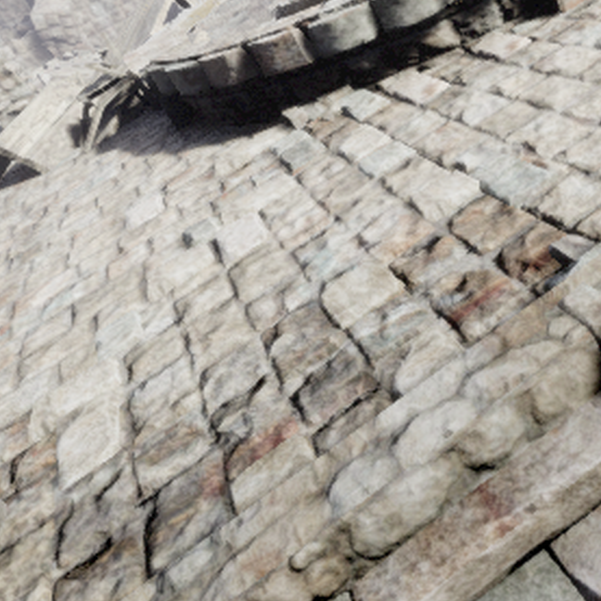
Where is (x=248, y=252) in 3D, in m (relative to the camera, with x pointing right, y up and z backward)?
(-0.28, 0.30, -4.13)

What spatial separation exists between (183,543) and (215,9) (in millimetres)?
7679

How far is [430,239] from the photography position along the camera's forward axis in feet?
10.7

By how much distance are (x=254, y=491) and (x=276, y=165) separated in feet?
9.73

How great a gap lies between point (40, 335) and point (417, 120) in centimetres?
272

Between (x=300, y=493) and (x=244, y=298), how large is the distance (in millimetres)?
1550

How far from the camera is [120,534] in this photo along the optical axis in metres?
2.82

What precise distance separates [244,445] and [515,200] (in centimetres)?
159

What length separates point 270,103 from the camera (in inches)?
228

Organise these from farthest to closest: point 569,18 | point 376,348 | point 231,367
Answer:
1. point 569,18
2. point 231,367
3. point 376,348

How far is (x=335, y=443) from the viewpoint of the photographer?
8.48ft

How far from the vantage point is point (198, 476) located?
112 inches

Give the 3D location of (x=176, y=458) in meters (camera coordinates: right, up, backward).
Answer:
(-0.46, -0.60, -2.99)

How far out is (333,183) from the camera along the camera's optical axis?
432cm

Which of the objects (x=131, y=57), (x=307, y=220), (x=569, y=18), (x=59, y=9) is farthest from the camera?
(x=59, y=9)

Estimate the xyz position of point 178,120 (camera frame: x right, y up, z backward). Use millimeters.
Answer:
(-1211, 1858, -7098)

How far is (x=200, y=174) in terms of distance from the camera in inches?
224

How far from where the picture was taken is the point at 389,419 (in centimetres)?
237

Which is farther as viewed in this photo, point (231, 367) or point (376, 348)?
point (231, 367)

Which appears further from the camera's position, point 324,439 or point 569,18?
point 569,18

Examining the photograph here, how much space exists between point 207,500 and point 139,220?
3.10 m

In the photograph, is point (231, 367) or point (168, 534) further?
point (231, 367)

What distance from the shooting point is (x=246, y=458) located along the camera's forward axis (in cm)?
277
